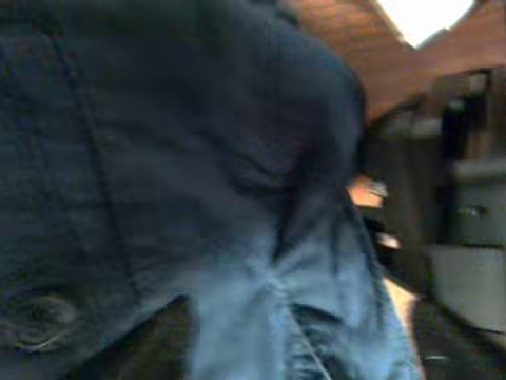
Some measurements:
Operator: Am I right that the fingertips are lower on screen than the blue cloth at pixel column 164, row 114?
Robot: yes
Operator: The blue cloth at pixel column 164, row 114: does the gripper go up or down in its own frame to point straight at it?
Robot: up
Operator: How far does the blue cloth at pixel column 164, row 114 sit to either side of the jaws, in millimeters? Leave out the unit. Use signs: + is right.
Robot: -56
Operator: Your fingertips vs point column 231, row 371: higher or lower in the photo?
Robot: higher
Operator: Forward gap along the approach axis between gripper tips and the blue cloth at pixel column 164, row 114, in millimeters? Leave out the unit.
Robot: 68
